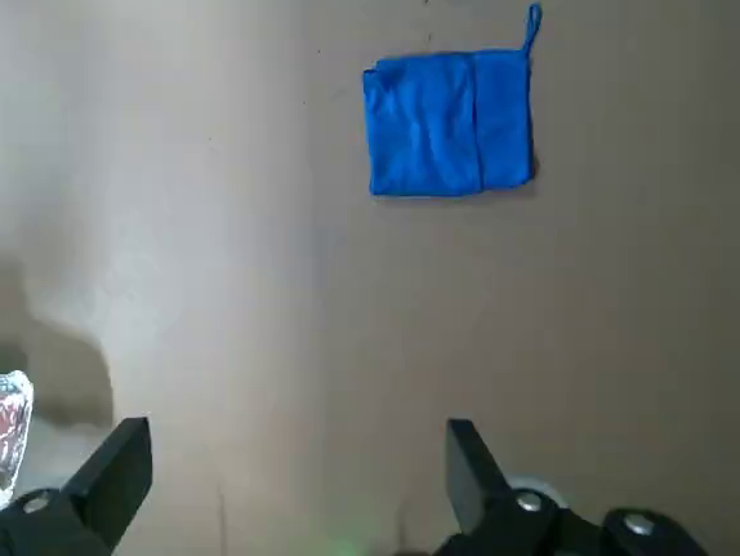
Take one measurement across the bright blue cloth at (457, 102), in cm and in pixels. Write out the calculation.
Real span ≈ 17.0 cm
Edges: (366, 109), (528, 97)
Span in the image = sqrt((528 - 366)^2 + (109 - 97)^2) = 162 px
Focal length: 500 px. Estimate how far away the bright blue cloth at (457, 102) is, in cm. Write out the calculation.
Distance = focal length * real span / span in the image = 500 * 17.0 / 162 = 52.5 cm
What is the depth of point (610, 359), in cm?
56.4
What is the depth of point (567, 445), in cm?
58.8
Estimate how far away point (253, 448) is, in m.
0.633
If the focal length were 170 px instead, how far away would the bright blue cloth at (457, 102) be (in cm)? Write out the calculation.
Distance = focal length * real span / span in the image = 170 * 17.0 / 162 = 17.8 cm
